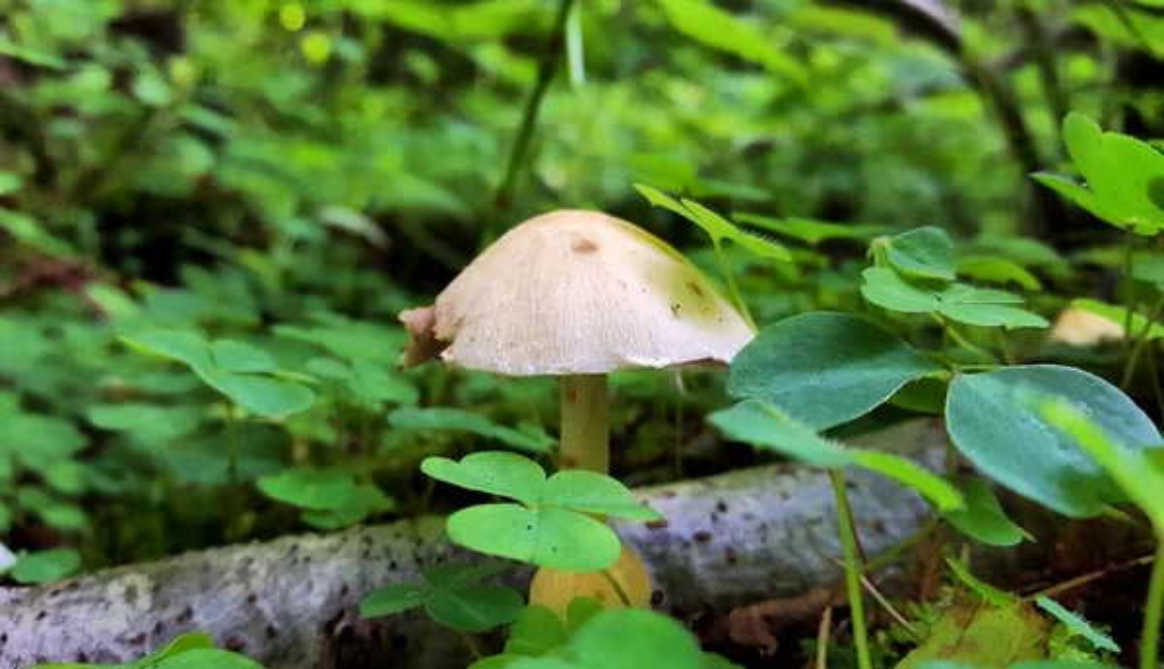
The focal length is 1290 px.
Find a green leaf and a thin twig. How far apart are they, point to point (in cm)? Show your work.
Green leaf: pixel (827, 450), depth ≈ 12.3 cm
Thin twig: pixel (1091, 578), depth ≈ 15.9 cm
Offset across the image ≈ 4.4 cm
Depth offset = 15.9 − 12.3 = 3.6 cm
Straight-line distance = √(offset across the image² + depth offset²) = √(4.4² + 3.6²) = 5.7 cm
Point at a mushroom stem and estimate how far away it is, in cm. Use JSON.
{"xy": [584, 423], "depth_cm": 18.4}
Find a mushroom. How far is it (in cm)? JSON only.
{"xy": [579, 315], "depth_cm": 16.1}
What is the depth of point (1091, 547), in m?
0.182
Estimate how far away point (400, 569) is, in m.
0.183
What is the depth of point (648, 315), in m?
0.162
